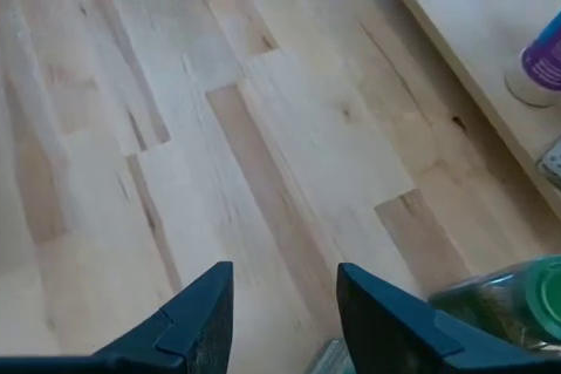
How much more must the gripper move forward for its fingers to be level with the spice jar @ (540, 304)? In mm, please.
Answer: 63
hmm, the spice jar @ (540, 304)... left of my hand or right?
Answer: right
Find the gripper-frame vertical offset from the pointing axis to the spice jar @ (540, 304). In mm, please. Count up as positive.
Answer: -52
